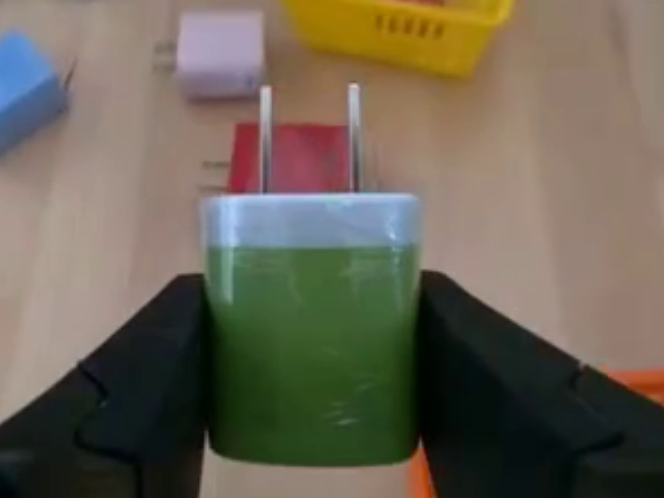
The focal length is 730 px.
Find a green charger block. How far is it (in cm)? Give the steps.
Pixel: (312, 324)
Edges: (310, 194), (310, 465)
Size in the image = 465 − 194 = 271 px
Real size ≈ 3.3 cm
Depth = focal length × real size / size in the image = 730 × 3.3 / 271 = 8.9 cm
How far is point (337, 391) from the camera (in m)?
0.088
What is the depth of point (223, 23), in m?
0.365
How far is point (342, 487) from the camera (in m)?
0.276
